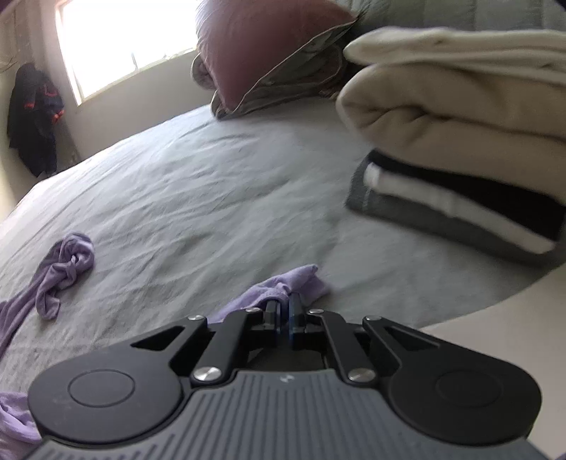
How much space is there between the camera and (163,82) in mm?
1924

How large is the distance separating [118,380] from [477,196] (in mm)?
188

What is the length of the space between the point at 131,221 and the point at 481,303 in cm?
41.3

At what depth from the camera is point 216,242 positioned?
0.250 m

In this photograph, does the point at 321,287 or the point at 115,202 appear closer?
the point at 321,287

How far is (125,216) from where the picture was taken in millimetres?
360

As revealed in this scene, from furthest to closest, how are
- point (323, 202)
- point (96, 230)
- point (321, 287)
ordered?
point (96, 230) > point (323, 202) > point (321, 287)

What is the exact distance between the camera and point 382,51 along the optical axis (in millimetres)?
125

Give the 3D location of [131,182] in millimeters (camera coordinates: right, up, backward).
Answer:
(-332, 115, -496)

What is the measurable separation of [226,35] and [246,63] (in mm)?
112

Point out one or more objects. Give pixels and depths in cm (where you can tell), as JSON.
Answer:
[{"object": "window", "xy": [124, 42]}, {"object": "twisted sleeve", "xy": [67, 265], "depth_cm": 24.9}]

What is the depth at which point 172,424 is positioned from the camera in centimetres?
3.8

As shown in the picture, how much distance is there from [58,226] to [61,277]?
30.2cm

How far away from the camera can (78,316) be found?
20.1cm

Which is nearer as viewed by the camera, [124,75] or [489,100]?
[489,100]

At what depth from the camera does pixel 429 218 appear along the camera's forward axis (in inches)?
7.24

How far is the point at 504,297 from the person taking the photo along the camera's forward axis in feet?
0.406

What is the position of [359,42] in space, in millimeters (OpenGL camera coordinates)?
(49, 125, -133)
